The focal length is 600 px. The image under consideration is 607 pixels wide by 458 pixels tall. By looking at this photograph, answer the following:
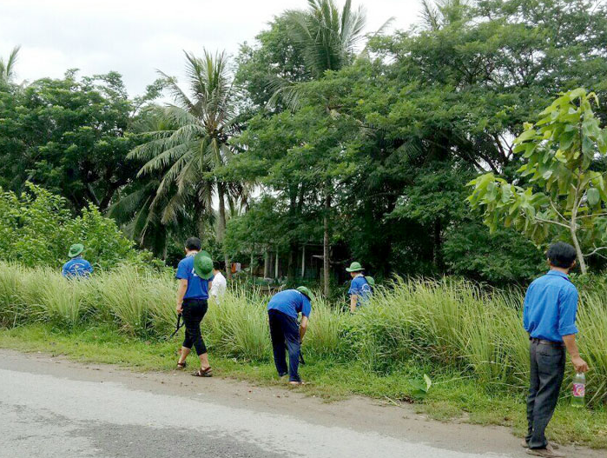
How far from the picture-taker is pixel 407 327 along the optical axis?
8.40 meters

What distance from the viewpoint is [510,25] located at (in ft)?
62.3

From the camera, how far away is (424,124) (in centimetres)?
1952

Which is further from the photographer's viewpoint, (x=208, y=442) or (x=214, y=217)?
(x=214, y=217)

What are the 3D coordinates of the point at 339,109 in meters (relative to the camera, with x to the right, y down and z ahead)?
(1.35, -4.52, 22.96)

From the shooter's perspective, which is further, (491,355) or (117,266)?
(117,266)

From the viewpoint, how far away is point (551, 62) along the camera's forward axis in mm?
19314

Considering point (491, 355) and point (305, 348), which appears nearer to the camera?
point (491, 355)

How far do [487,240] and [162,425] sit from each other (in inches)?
575

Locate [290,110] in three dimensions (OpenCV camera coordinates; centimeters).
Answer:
(-52, -466, 2381)

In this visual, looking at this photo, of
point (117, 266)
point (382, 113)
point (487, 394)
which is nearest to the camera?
point (487, 394)

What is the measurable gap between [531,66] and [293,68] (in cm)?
1187

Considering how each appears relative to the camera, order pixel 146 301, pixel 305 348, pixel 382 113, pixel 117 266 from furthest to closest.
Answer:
pixel 382 113 → pixel 117 266 → pixel 146 301 → pixel 305 348

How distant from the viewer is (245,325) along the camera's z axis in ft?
30.4

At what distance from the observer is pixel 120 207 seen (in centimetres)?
3336

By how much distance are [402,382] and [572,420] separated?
82.7 inches

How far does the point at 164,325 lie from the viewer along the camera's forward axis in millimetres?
10569

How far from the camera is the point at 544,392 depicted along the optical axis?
5275mm

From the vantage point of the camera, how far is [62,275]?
12.7 metres

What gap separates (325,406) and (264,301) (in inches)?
149

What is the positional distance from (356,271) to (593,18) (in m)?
14.6

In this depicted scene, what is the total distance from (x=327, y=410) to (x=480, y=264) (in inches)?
493

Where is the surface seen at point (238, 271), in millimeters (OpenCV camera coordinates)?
(-3419, 2233, 31597)
